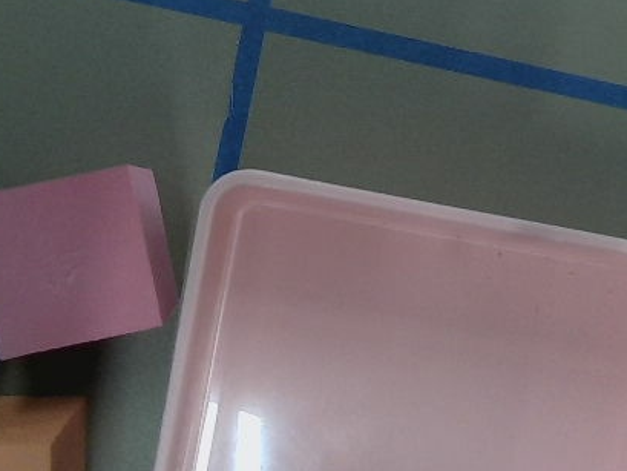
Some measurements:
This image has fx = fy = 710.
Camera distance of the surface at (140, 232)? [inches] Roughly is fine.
10 inches.
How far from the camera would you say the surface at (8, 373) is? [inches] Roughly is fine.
12 inches.
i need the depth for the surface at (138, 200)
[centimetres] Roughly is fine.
26 centimetres.
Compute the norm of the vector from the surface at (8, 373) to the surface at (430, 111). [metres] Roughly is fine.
0.22 metres.
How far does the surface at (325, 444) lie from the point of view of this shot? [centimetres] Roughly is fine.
32 centimetres.
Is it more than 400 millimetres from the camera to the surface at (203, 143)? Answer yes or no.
No.
